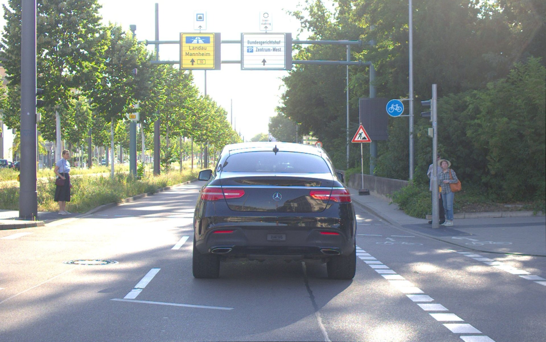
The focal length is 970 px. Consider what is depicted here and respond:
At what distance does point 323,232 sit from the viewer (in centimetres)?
1084

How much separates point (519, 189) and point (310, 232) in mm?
18199

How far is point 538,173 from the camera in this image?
27699 millimetres

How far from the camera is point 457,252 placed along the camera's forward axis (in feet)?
56.6

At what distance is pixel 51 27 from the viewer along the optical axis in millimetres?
28183

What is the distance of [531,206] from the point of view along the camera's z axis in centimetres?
2660

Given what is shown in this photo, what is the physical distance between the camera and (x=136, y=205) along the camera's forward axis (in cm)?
3112

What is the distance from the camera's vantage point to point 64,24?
28318 mm

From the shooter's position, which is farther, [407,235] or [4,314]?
[407,235]

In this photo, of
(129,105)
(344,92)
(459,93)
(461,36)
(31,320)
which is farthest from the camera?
(344,92)

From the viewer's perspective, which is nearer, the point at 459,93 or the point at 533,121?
the point at 533,121

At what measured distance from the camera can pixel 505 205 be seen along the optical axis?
26843mm

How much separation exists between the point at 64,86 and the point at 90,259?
15.8 m

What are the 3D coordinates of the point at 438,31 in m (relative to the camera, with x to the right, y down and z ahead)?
(5.87, -4.75, 34.26)

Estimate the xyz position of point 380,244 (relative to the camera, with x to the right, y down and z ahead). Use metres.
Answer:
(2.09, 1.46, 18.60)

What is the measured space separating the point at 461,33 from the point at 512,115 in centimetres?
604

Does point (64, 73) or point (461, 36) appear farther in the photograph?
point (461, 36)

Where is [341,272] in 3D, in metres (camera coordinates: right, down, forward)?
(0.83, 1.23, 11.45)

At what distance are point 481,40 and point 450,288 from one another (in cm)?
2363

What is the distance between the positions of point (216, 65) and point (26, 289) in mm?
33834

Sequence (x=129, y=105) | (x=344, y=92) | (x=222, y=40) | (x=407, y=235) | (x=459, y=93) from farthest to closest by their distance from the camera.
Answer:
(x=344, y=92) > (x=222, y=40) > (x=129, y=105) > (x=459, y=93) > (x=407, y=235)

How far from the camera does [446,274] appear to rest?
13.2 meters

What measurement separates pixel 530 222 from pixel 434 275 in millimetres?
12190
